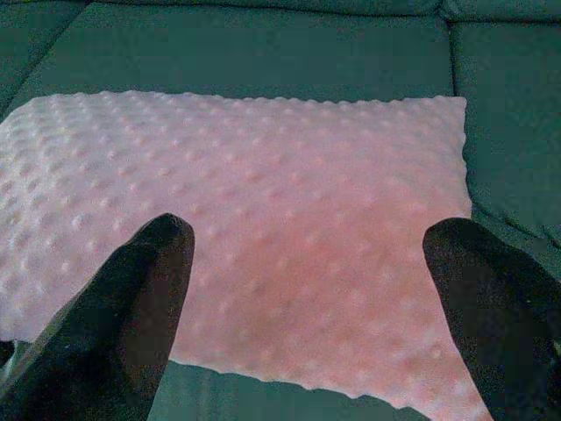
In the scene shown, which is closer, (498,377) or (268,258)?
(498,377)

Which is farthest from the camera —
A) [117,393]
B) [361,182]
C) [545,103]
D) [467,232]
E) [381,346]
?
[545,103]

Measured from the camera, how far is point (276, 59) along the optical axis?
0.371 meters

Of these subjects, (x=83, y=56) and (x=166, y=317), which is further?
(x=83, y=56)

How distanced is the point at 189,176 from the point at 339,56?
255 mm

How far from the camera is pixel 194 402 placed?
218 mm

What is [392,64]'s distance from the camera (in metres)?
0.368

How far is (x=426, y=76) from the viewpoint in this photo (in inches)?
14.20

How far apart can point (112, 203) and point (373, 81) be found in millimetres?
278

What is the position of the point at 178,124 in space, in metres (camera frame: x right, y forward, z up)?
(-0.065, 0.222, 0.053)

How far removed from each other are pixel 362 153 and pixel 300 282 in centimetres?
9.0

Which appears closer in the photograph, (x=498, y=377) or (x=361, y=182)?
(x=498, y=377)

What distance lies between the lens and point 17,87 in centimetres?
39.2

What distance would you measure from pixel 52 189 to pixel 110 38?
29.8 centimetres

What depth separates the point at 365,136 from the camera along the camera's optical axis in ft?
0.729

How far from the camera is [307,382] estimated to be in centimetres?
16.8

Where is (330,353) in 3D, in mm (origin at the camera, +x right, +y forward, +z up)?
(22, 157, -65)

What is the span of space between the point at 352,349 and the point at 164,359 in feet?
0.327

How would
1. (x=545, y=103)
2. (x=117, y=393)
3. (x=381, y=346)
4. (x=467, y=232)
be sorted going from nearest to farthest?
(x=117, y=393) < (x=467, y=232) < (x=381, y=346) < (x=545, y=103)

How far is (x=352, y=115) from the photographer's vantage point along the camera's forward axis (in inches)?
9.56

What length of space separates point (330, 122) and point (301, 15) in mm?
249

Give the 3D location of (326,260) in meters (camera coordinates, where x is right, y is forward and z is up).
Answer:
(0.021, 0.165, -0.025)

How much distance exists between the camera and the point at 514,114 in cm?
33.5
